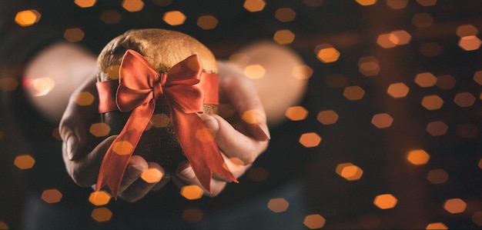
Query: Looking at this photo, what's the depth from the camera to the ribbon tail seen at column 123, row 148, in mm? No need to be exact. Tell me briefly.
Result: That's 543 mm.
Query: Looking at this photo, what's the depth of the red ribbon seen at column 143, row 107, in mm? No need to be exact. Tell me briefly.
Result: That's 544 mm.
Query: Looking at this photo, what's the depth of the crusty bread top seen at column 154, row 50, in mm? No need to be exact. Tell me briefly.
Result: That's 544 mm.
